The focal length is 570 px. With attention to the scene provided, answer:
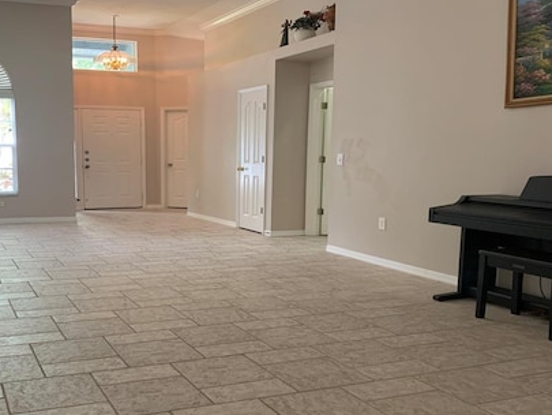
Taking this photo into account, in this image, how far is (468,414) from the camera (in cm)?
231

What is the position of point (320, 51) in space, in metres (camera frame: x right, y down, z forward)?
(0.49, -1.73, 6.34)

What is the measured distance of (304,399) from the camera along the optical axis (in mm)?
2368

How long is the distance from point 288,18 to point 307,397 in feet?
18.9

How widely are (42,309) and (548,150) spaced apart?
3.44 metres

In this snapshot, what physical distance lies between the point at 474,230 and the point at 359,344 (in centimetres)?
142

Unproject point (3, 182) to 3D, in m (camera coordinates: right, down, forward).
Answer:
(-3.88, -0.36, 7.73)

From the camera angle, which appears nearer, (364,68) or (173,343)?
(173,343)

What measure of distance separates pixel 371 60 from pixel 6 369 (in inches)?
162

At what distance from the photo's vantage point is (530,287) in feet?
13.2

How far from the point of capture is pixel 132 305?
3.71m

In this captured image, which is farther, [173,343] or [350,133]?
[350,133]

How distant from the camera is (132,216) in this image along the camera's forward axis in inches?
356

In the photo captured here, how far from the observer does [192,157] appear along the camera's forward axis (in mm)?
9125

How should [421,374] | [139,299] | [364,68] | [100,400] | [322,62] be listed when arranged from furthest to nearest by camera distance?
[322,62], [364,68], [139,299], [421,374], [100,400]

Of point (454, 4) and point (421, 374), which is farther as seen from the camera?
point (454, 4)

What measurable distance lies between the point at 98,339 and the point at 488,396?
1.93 metres

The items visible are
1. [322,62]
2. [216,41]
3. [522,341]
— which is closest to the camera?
[522,341]

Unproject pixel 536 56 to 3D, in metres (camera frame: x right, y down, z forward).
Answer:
(1.70, -0.99, 3.90)

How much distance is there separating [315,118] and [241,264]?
262cm

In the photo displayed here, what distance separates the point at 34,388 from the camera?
92.2 inches

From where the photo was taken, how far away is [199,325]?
331cm

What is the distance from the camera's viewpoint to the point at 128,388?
94.0 inches
